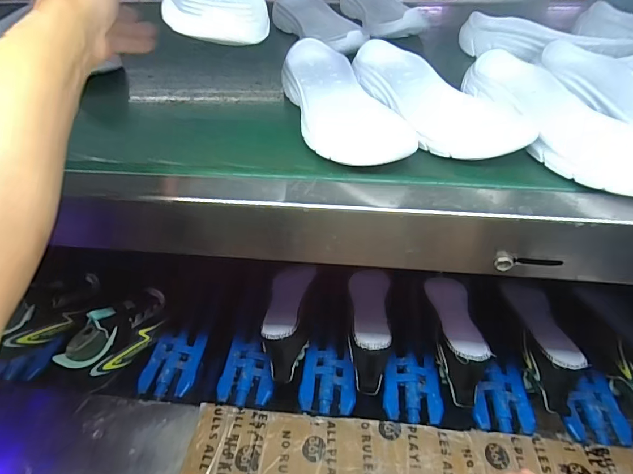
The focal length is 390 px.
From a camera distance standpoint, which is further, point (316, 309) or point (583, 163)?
point (316, 309)

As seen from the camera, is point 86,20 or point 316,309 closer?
point 86,20

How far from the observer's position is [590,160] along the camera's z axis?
360 millimetres

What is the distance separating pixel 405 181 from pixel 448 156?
0.053m

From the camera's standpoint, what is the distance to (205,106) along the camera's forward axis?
510 millimetres

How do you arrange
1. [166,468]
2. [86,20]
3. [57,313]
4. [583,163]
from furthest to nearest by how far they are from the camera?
[57,313], [166,468], [583,163], [86,20]

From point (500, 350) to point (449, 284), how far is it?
15.1 centimetres

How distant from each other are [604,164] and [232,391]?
1.994 feet

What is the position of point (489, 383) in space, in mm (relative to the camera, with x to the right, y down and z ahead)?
(294, 250, 658)

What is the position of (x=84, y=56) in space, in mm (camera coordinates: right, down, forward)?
(-191, -149, 319)

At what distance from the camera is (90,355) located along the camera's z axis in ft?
2.050

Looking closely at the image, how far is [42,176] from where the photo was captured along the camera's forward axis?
260mm

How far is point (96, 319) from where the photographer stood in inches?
24.77

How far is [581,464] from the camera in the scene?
53.9 cm

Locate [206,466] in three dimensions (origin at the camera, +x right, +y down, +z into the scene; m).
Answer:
(-0.154, 0.322, 0.542)

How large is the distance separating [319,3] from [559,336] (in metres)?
0.714

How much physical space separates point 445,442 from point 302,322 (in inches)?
10.80

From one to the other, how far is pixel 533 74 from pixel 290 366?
534 millimetres

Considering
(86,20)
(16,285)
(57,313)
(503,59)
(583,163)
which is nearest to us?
(16,285)

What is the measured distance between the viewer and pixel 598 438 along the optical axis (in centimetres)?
61.2

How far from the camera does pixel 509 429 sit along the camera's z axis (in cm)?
60.3

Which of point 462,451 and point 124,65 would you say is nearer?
point 462,451

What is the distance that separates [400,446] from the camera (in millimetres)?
552
